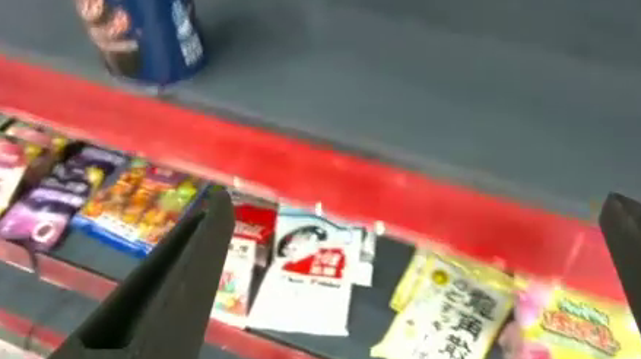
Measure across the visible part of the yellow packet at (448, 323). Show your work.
True size ≈ 15.0 cm
Edge pixels: (393, 296), (491, 344)
Size in pixels = √((491 − 393)² + (344 − 296)²) = 109 px
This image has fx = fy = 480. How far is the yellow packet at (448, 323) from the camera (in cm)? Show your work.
Depth = focal length × true size ÷ size in pixels = 480 × 15.0 ÷ 109 = 66.1 cm
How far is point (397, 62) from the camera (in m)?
0.33
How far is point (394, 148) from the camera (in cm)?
28.0
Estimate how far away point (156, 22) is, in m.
0.27
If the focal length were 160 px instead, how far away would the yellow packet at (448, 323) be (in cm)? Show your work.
Depth = focal length × true size ÷ size in pixels = 160 × 15.0 ÷ 109 = 22.0 cm
